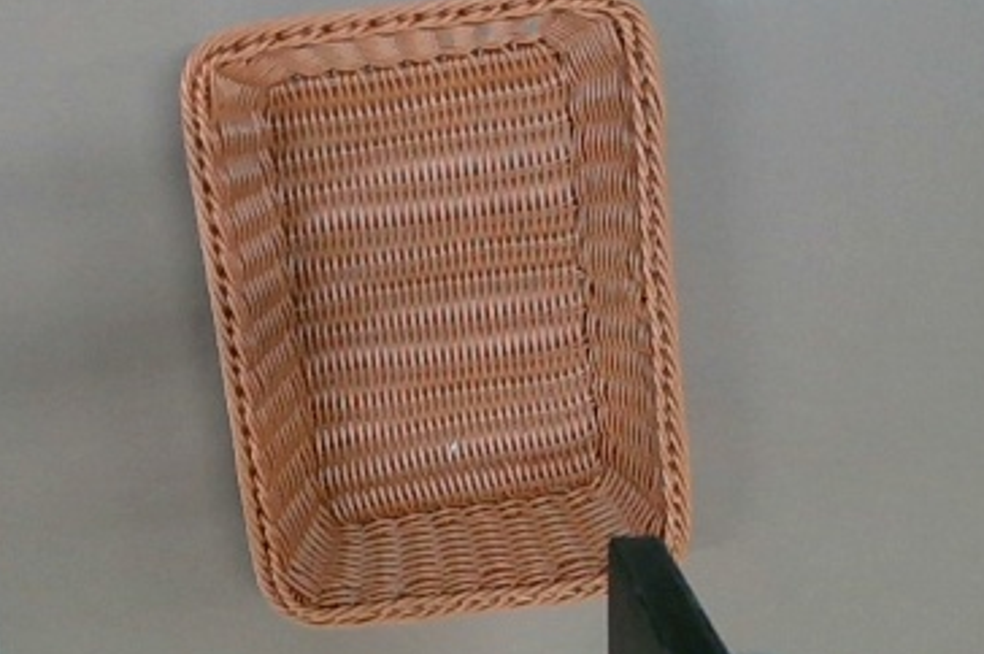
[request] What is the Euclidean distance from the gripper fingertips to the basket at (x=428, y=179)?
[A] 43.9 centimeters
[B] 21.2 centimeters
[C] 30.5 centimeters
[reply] [A]
